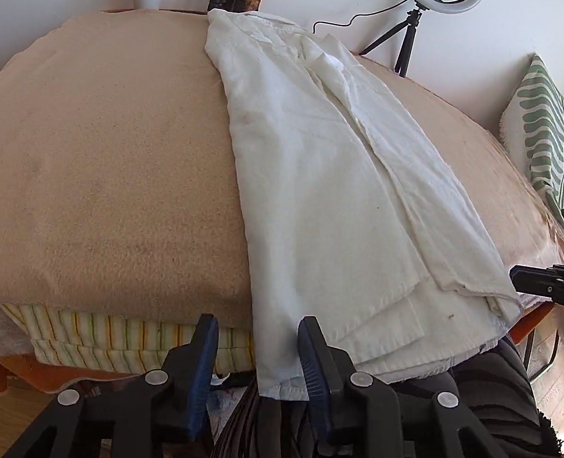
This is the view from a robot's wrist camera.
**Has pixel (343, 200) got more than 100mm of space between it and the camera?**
Yes.

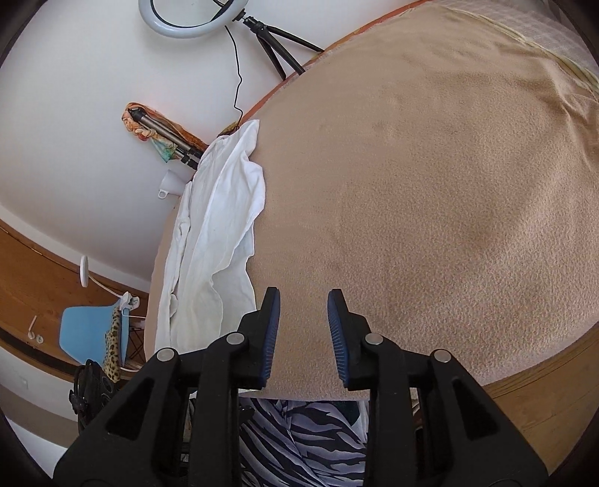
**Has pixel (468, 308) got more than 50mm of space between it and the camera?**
Yes.

